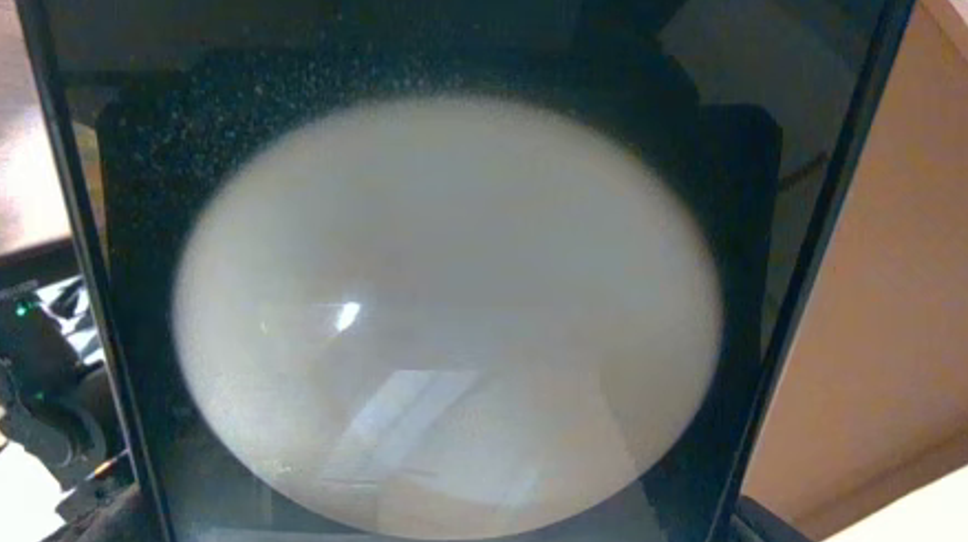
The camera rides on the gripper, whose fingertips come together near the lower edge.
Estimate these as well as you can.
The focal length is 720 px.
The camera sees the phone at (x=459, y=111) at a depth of 6cm.
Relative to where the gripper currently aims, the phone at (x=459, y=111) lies 0cm right and 6cm up.
